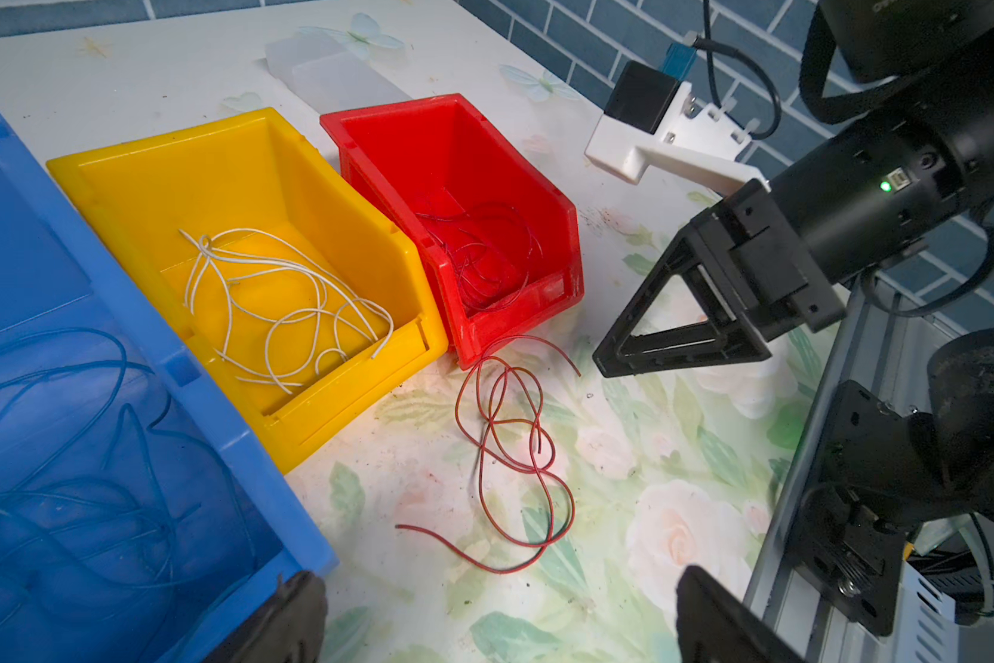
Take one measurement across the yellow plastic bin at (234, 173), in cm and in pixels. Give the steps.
Actual size: about 18.0 cm
Opposite edges: (173, 133), (379, 398)
Apparent size = sqrt((379 - 173)^2 + (398 - 133)^2) = 336 px
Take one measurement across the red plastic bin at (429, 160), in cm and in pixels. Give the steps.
Actual size: about 18.0 cm
Opposite edges: (402, 103), (540, 322)
Apparent size = sqrt((540 - 402)^2 + (322 - 103)^2) = 259 px
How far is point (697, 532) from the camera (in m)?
0.266
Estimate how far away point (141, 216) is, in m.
0.228
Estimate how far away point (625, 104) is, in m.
0.201
